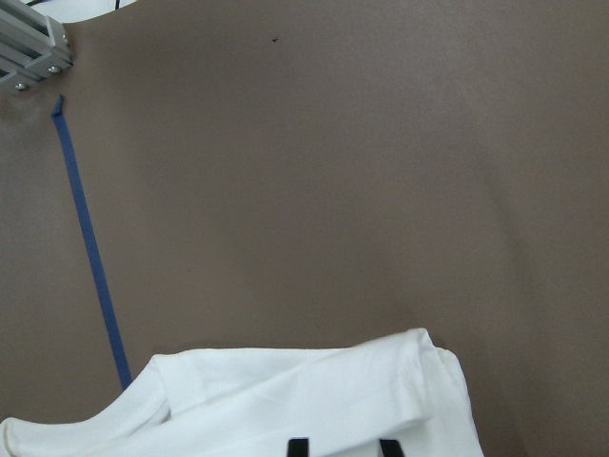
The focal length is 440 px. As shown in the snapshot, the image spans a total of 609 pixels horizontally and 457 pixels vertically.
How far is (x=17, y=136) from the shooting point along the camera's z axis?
0.364 meters

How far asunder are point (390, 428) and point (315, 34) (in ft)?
0.867

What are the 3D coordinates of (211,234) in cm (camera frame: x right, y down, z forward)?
(-6.7, 0.5, 31.5)

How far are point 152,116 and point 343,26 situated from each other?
0.155 metres

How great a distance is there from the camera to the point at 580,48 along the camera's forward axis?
10.34 inches

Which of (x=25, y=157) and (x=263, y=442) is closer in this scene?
(x=263, y=442)

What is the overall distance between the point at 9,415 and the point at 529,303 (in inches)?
15.51

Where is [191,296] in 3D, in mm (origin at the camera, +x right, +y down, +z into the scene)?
(-82, 50, 316)

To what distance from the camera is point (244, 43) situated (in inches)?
12.53

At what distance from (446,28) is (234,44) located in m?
0.147

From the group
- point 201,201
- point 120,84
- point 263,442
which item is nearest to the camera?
point 263,442

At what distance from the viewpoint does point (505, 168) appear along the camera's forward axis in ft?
0.883

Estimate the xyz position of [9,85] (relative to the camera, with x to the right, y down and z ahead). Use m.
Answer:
(-0.235, -0.113, 0.348)

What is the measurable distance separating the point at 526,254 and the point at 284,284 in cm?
15.2

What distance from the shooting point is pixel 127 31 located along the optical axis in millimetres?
343

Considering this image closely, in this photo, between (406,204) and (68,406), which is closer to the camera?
(406,204)

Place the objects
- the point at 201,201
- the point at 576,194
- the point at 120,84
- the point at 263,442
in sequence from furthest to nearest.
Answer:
1. the point at 120,84
2. the point at 201,201
3. the point at 263,442
4. the point at 576,194

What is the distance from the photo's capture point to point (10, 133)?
14.40 inches

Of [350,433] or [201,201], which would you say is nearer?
[350,433]

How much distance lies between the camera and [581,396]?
25.1cm

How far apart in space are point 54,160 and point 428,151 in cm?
28.9

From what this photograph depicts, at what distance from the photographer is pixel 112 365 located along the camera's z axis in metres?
0.329

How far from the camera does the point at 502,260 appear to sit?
0.874ft
